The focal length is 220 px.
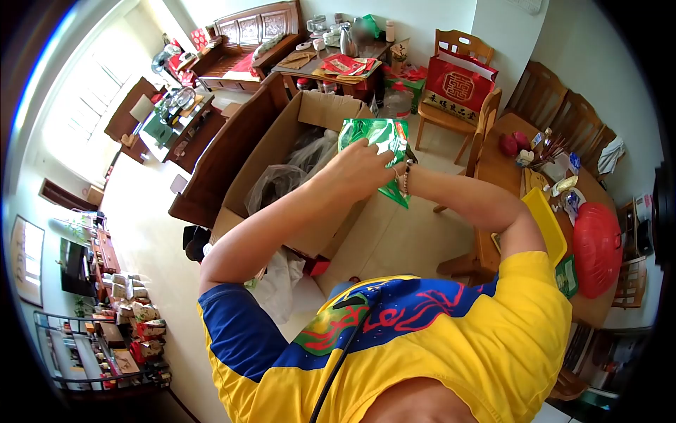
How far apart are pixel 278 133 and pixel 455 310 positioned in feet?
3.11

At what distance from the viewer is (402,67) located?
1.44 m

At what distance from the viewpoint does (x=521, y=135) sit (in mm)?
657

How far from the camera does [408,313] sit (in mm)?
283

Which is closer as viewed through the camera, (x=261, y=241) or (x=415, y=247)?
(x=261, y=241)

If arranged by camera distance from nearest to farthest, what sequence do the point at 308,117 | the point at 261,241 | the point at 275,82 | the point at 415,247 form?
the point at 261,241, the point at 275,82, the point at 308,117, the point at 415,247

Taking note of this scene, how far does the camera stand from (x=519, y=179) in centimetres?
70.0

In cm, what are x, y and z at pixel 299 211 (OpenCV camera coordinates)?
(-5.3, -0.4, 28.2)

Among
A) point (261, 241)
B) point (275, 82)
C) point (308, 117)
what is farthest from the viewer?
point (308, 117)

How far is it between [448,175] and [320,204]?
0.21 m

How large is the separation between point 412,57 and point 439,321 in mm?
1970

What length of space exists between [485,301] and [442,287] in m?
0.12

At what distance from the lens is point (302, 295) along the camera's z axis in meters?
1.12

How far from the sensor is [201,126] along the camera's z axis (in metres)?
1.81

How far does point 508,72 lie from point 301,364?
1.80 m

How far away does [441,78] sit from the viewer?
3.240ft

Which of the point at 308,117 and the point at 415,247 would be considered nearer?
the point at 308,117

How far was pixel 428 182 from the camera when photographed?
1.097ft

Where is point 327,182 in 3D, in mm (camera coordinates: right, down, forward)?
(-17, -43, 284)

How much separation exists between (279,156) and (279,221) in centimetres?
83.2

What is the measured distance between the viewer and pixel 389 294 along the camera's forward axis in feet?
1.22

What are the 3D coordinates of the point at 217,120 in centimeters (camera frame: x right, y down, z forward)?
(-127.0, -98.6, 182.9)
